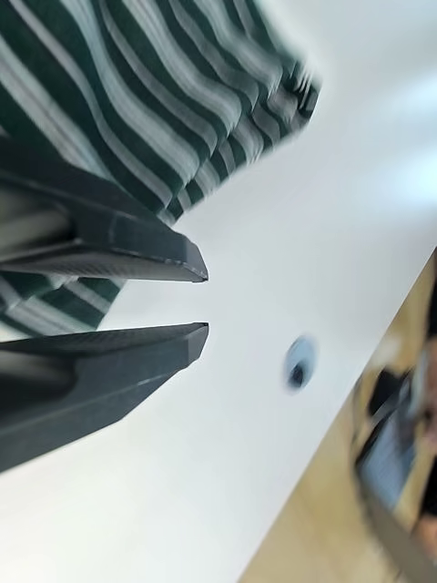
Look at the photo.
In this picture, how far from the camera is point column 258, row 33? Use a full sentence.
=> From the look of it, point column 258, row 33 is 189 mm from the camera.
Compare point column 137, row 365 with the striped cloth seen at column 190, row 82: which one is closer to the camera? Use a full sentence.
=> For point column 137, row 365 versus the striped cloth seen at column 190, row 82, closer to the camera is point column 137, row 365.
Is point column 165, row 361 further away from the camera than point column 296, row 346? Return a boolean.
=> false
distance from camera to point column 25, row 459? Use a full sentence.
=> Point column 25, row 459 lies at roughly 47 mm from the camera.
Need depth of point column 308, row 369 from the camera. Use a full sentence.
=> Point column 308, row 369 appears at a camera distance of 302 mm.
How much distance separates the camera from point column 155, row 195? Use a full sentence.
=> In this image, the depth of point column 155, row 195 is roughly 150 mm.
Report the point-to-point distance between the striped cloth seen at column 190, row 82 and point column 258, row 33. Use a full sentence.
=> The actual distance between the striped cloth seen at column 190, row 82 and point column 258, row 33 is close to 77 mm.
